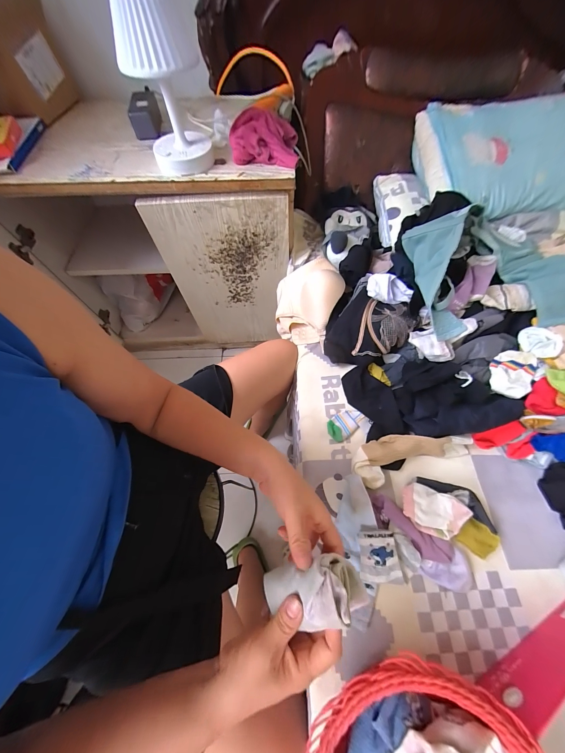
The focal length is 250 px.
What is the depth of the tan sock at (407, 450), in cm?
50.4
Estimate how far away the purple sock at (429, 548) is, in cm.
44.5
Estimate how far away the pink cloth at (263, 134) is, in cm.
57.5
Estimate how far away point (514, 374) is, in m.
0.484
